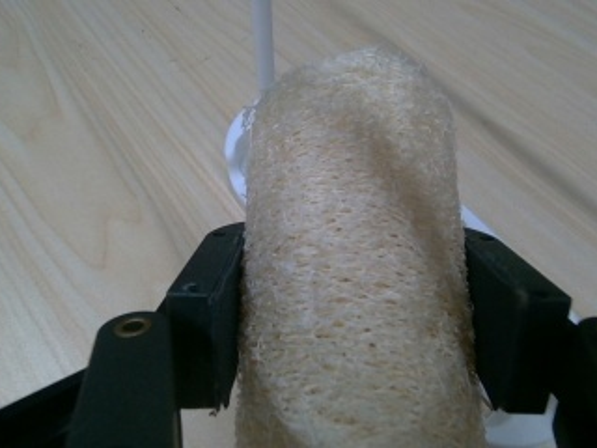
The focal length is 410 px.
How far is point x=360, y=142 from me, looking through this camera, in mm? Return JSON. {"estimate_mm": 62}
Which lies at the greater depth: point x=262, y=301 or point x=560, y=23? Return JSON. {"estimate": "point x=560, y=23"}
Find the distance between point x=45, y=295 and the camera. I need it in mm. Return JSON. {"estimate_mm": 155}
